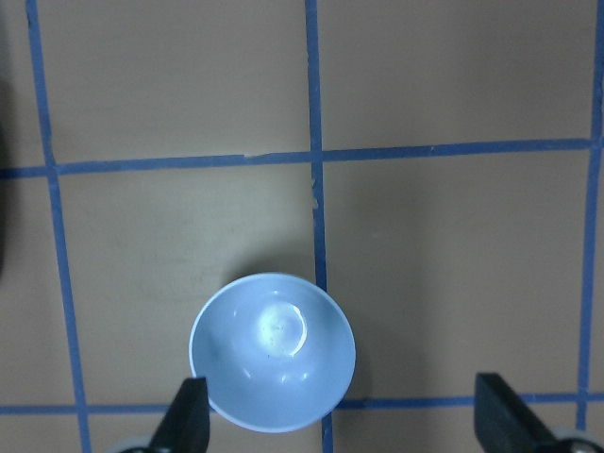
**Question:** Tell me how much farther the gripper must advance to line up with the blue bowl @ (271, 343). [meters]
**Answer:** 0.247 meters

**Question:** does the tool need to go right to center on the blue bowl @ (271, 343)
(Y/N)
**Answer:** N

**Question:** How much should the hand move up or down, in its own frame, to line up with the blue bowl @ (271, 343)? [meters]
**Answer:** down 0.081 meters

